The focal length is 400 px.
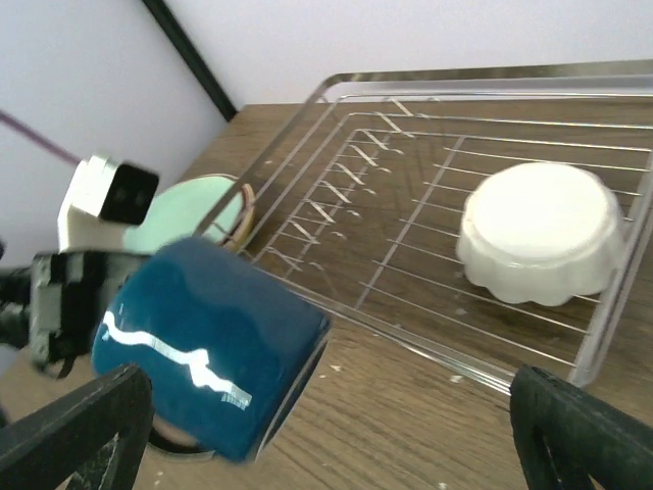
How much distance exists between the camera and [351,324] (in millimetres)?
431

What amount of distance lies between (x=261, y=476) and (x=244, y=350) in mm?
269

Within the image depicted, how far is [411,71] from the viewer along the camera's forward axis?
497mm

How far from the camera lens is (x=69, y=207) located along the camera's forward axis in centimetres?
24.5

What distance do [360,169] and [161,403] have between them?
1.546 ft

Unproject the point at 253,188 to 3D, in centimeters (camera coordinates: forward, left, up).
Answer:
(67.3, 12.0, 9.5)

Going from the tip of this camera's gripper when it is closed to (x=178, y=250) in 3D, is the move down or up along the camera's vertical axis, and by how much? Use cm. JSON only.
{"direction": "up", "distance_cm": 3.2}

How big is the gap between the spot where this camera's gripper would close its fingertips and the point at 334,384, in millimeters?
318

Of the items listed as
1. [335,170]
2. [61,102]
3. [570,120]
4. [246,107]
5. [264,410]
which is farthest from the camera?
[246,107]

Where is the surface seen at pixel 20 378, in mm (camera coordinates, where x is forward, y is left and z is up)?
(617, 476, -209)

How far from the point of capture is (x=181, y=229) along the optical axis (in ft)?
2.015

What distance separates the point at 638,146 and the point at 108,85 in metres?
0.819

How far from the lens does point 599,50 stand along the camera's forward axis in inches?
17.58

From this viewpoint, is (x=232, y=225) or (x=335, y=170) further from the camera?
(x=335, y=170)

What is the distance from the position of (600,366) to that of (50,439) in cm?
36.6

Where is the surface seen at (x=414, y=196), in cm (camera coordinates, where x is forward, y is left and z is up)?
(50.7, -11.5, 6.2)

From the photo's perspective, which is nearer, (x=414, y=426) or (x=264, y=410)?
(x=264, y=410)

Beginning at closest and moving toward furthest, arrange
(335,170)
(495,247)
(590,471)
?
1. (590,471)
2. (495,247)
3. (335,170)

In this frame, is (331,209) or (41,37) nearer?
(331,209)

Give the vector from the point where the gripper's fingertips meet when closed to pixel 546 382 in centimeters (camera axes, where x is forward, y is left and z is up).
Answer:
(-1.4, -4.4, 0.6)

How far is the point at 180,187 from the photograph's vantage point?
652 millimetres

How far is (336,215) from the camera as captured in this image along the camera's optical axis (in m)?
0.547

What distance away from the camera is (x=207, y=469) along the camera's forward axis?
39.5 centimetres

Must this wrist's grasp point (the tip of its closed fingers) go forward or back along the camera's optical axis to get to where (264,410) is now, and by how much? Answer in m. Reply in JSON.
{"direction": "forward", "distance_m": 0.066}

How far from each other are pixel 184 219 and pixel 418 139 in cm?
37.7

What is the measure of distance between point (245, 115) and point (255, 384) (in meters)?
0.791

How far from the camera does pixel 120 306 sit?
0.166 metres
